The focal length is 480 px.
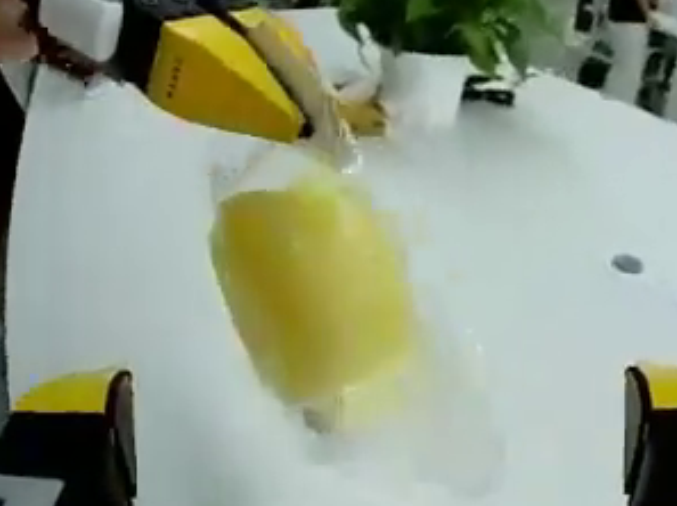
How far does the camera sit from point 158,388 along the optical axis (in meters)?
0.352

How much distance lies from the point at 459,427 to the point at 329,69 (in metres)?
0.892

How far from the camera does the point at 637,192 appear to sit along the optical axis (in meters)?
0.598

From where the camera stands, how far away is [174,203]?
22.39 inches

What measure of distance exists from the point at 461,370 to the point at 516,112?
643 millimetres

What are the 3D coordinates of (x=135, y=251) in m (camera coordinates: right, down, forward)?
(-0.218, 0.005, 0.489)

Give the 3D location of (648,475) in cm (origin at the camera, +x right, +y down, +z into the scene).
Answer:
(5.5, 4.5, 6.9)

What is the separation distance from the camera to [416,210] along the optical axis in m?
0.564

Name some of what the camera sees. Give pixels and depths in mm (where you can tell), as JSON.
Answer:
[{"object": "potted green plant", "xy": [434, 3], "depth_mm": 594}, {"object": "clear plastic bag", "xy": [434, 402]}, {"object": "soft yellow block", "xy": [308, 283], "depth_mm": 147}]

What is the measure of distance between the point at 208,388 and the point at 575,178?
0.558 meters

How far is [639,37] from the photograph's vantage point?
7.354 feet

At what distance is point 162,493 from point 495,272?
36.3 centimetres

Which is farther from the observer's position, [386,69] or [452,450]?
[386,69]

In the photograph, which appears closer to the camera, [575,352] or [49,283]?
[575,352]

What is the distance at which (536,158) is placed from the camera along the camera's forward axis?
684 millimetres

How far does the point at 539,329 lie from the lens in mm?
403

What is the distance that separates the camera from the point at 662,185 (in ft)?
2.008

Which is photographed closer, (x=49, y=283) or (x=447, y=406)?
(x=447, y=406)
